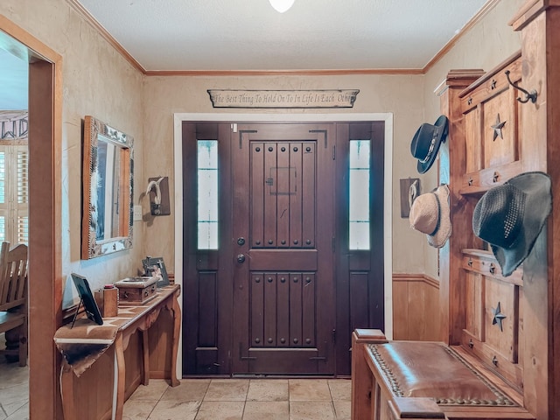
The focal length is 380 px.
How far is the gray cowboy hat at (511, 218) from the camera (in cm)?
110.5
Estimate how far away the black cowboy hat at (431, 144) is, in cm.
180.4
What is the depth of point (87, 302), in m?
1.907
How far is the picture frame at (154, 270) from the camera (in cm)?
293.8
